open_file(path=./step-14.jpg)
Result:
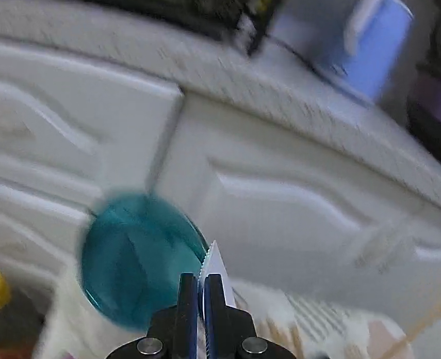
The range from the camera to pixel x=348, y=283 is 583 mm.
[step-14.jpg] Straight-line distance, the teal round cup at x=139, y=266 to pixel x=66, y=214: 222 mm.
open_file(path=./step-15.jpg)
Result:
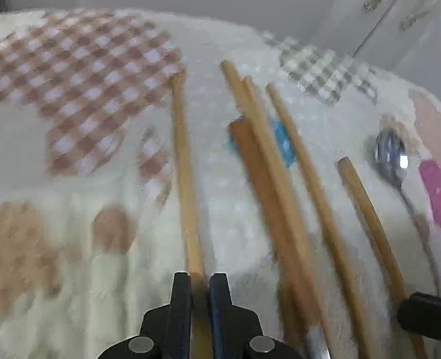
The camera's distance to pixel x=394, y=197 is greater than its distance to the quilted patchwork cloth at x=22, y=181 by 73 mm.
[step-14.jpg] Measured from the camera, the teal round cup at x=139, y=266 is 268 mm away.
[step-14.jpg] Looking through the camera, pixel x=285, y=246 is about 518 mm away.
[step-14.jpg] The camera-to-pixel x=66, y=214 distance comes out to 425 mm.
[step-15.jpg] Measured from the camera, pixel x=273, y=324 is 130 mm away.
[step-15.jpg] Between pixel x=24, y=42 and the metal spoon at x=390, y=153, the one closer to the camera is pixel x=24, y=42.
